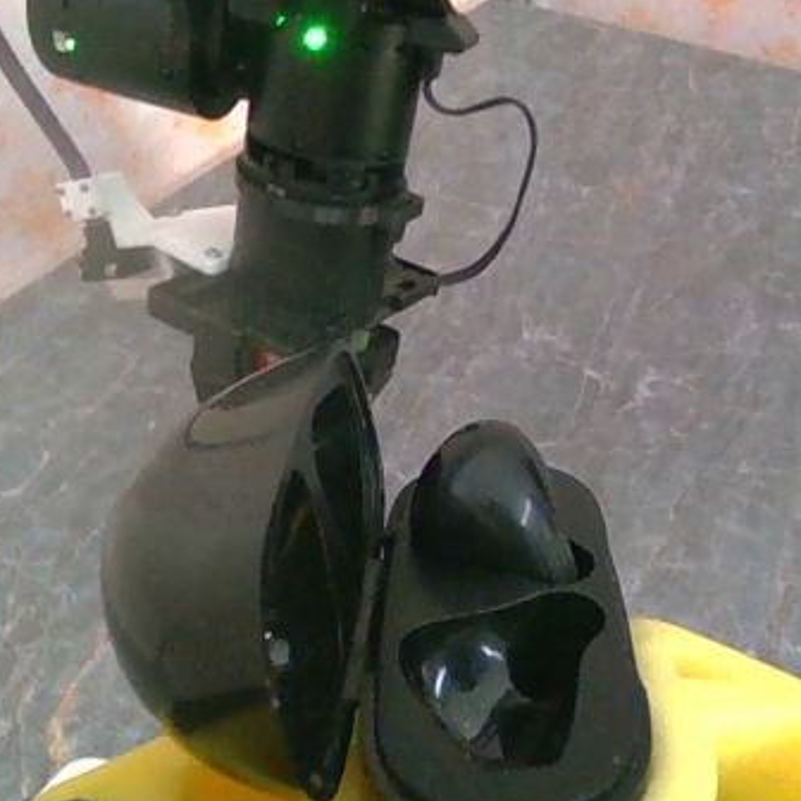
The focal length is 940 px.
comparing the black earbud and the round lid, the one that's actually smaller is the black earbud.
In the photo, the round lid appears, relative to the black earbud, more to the left.
